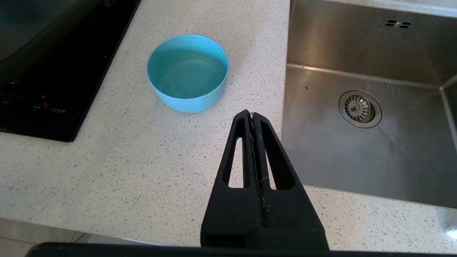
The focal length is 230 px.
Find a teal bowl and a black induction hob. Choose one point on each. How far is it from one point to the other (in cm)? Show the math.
Teal bowl: at (187, 65), depth ≈ 34.6 cm
Black induction hob: at (46, 100), depth ≈ 33.2 cm
Difference across the image ≈ 20.9 cm
Depth difference = 34.6 − 33.2 = 1.4 cm
Total distance = √(difference across the image² + depth difference²) = √(20.9² + 1.4²) = 20.9 cm
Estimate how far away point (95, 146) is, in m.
0.309
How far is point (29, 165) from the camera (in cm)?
29.6
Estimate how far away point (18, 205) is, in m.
0.273
